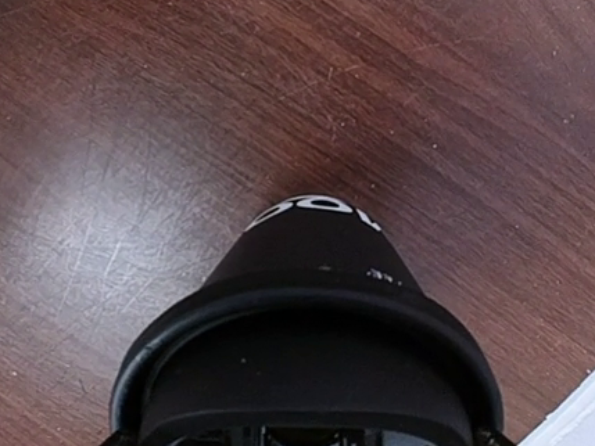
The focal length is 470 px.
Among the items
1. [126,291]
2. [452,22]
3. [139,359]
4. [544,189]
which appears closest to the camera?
[139,359]

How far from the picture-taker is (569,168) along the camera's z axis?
179 mm

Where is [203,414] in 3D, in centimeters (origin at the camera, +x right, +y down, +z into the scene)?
(-1.6, 3.3, 7.4)

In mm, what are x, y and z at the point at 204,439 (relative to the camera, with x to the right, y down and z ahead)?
(-19, 44, 87)

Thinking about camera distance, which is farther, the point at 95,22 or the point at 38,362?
the point at 38,362

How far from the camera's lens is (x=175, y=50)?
171mm

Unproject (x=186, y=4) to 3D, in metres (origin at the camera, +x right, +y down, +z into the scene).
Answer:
(-0.043, -0.084, 0.165)

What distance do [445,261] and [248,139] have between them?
0.098 m

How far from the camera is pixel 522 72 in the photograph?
6.58 inches

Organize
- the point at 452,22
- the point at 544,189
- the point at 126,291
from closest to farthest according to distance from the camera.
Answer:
1. the point at 452,22
2. the point at 544,189
3. the point at 126,291

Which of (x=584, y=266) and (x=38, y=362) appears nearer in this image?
(x=584, y=266)

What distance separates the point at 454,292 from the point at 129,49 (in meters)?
0.173

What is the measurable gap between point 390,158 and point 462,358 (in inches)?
4.20

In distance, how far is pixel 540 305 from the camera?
20.2 cm

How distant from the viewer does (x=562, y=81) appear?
0.167 meters

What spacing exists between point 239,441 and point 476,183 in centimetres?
14.2

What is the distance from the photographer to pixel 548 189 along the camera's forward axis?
0.183 metres

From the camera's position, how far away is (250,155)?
18.4 centimetres

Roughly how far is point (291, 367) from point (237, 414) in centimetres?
1.3

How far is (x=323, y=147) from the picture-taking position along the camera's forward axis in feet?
0.597

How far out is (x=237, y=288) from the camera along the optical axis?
0.089m

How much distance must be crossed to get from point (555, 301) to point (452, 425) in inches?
6.10
